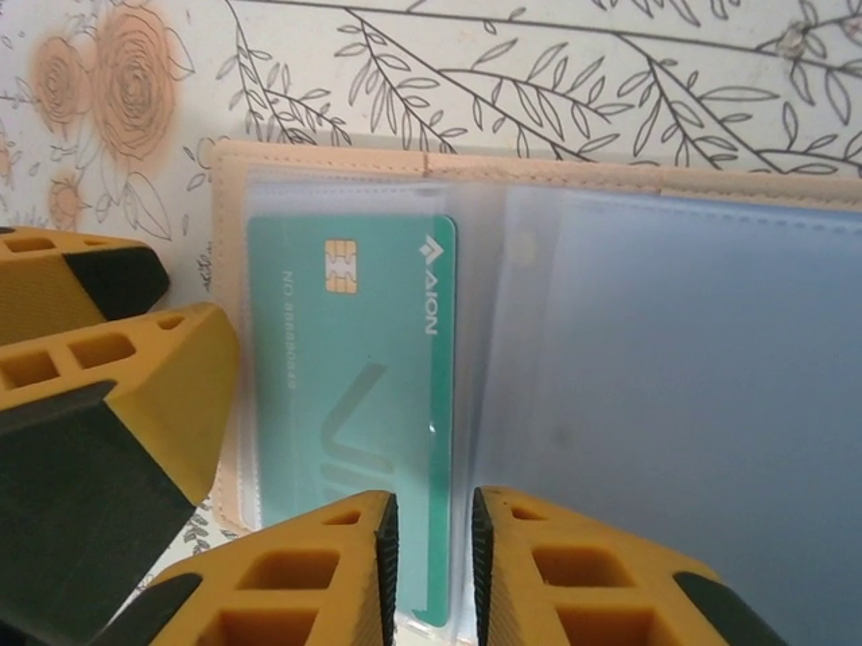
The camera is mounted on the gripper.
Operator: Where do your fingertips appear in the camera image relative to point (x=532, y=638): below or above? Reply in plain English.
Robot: In the camera image, the fingertips are above point (x=532, y=638).
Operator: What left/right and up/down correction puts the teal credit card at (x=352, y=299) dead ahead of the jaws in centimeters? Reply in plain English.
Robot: Lining up the fingers on the teal credit card means moving them 2 cm left and 3 cm up.
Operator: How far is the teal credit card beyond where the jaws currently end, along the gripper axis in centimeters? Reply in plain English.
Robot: Projected onto the approach axis, the distance from the fingertips to the teal credit card comes to 3 cm.
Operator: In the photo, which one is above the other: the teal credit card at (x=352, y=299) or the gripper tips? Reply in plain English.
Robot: In the photo, the teal credit card at (x=352, y=299) is above the gripper tips.
